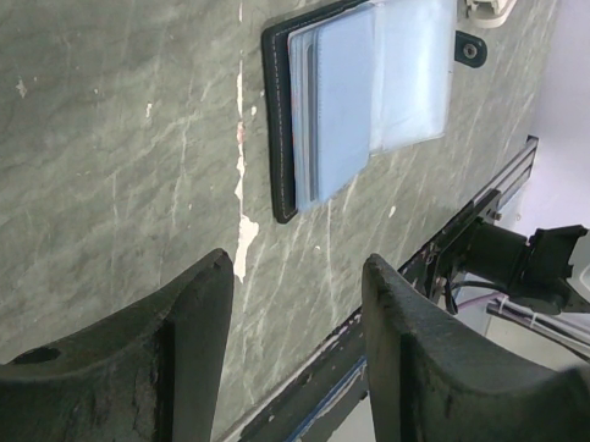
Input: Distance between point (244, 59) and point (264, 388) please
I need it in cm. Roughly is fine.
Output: 21
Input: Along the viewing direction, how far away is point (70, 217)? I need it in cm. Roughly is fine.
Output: 18
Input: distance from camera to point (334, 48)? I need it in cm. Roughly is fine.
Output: 25
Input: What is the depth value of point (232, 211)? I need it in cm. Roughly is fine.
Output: 25
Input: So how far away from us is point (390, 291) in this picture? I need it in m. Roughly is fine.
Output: 0.11
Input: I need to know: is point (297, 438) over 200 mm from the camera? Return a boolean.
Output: true
